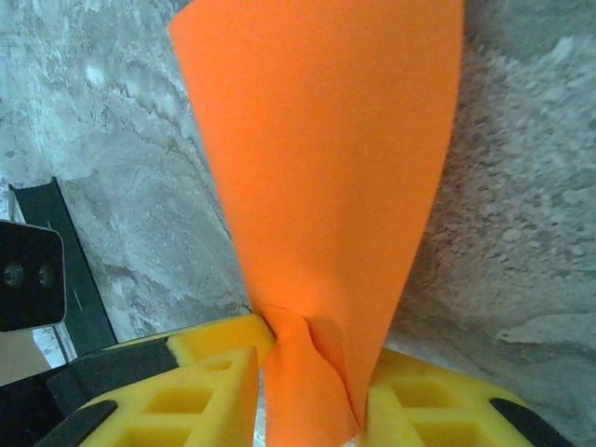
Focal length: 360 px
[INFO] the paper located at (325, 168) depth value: 96 mm
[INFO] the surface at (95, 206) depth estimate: 310 mm
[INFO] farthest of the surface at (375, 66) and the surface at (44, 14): the surface at (44, 14)
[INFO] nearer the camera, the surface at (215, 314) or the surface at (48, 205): the surface at (215, 314)
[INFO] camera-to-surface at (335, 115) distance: 88 mm
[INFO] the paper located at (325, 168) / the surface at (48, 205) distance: 411 mm
